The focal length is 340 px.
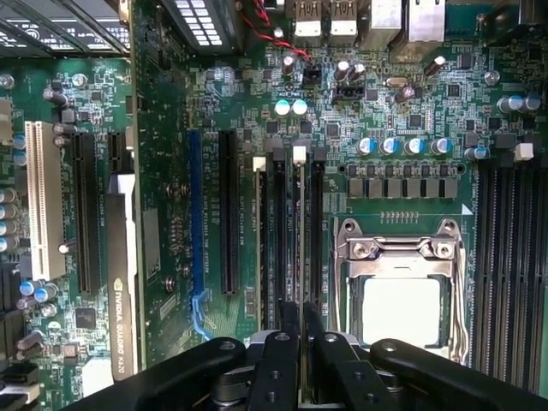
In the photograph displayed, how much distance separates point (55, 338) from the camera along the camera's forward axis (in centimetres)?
19.8

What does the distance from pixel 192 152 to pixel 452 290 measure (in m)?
0.164

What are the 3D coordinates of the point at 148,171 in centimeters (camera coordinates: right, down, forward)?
(-4.8, -1.4, 12.8)

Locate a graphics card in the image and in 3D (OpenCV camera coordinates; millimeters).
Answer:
(124, 282), at (-55, 27, 124)

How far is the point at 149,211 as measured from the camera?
12.9 centimetres

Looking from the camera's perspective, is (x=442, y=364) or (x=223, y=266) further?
(x=223, y=266)

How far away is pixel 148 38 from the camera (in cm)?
12.7

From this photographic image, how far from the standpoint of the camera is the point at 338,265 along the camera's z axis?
0.189 m

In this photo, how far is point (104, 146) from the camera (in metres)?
0.191

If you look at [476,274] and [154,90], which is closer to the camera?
[154,90]

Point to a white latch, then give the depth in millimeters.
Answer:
(299, 153), 170 millimeters

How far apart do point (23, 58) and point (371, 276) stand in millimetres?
230

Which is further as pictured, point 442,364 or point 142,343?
point 142,343

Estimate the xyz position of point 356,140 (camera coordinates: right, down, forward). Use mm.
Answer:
(46, -38, 187)

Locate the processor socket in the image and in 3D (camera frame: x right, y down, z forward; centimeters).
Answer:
(403, 295), at (7.2, 4.8, 18.7)

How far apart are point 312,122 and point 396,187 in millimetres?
58

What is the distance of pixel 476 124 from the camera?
18.6 centimetres

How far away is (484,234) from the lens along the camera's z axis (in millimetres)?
186

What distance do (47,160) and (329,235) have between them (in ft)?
0.521

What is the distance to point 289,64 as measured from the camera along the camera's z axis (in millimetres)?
175
